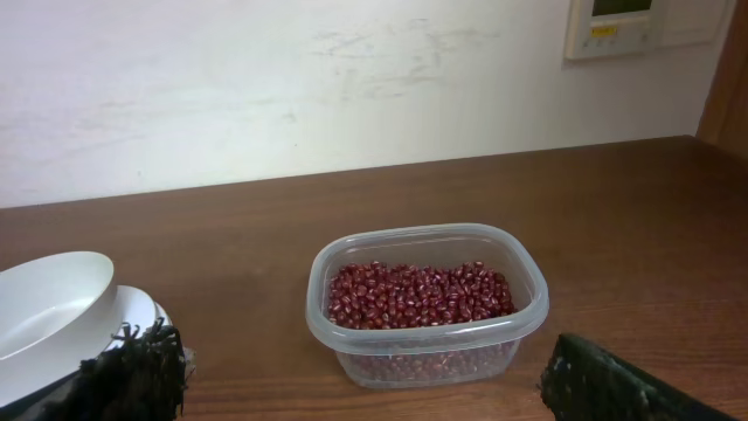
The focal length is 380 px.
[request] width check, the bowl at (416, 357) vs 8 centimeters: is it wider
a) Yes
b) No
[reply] a) Yes
